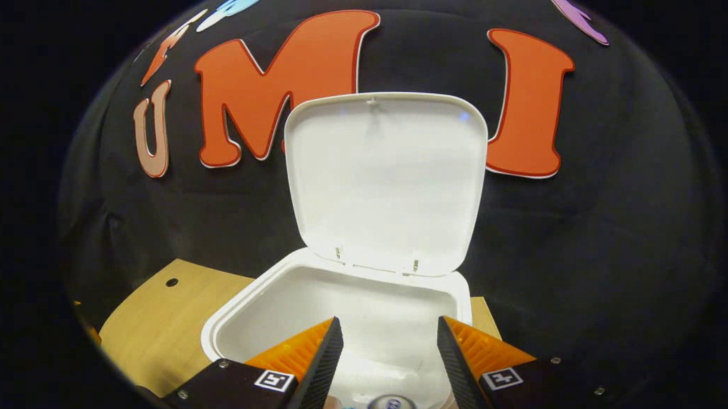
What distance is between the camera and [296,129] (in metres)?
0.193

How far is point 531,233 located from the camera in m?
0.330

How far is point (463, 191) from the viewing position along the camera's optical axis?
16.5 centimetres

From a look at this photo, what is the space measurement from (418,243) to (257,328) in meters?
0.185

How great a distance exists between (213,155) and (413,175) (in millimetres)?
383

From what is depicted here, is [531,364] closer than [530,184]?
Yes

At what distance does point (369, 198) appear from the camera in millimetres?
200

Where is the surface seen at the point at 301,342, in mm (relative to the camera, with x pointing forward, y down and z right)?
(103, 88, -39)

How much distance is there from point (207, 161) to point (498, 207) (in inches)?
21.31

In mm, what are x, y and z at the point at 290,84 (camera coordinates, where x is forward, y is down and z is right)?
(273, -199, -111)

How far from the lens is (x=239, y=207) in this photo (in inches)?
16.23

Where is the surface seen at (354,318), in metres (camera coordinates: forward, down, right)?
(0.253, 0.164, -0.016)

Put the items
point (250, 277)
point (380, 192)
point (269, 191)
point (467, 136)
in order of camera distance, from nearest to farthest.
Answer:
point (467, 136), point (380, 192), point (269, 191), point (250, 277)

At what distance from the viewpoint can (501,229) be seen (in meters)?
0.341

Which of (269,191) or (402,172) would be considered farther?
(269,191)

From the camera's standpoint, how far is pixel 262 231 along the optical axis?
437mm

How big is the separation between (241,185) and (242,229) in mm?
125

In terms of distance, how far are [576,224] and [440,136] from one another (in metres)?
0.400

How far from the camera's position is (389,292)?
21.3 centimetres

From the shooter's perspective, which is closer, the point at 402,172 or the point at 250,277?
the point at 402,172

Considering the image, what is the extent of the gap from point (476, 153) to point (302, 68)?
27.1 centimetres

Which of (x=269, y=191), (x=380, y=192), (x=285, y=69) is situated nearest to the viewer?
(x=380, y=192)

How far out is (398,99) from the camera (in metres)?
0.153
